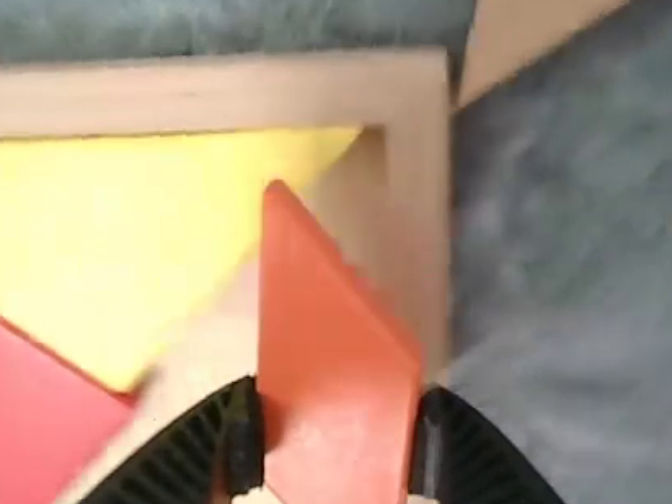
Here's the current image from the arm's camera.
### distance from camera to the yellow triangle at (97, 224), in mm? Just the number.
131

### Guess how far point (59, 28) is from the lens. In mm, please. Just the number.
125

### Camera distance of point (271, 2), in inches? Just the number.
4.8

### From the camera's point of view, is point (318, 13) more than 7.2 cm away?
Yep.

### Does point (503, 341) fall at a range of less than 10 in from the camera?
Yep.

